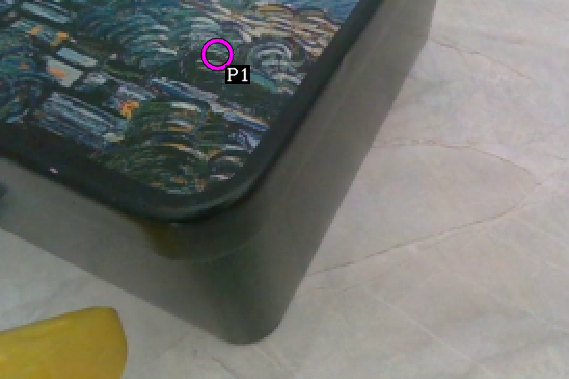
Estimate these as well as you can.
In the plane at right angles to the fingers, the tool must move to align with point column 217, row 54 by 2.7 cm to the left and 5.2 cm up.
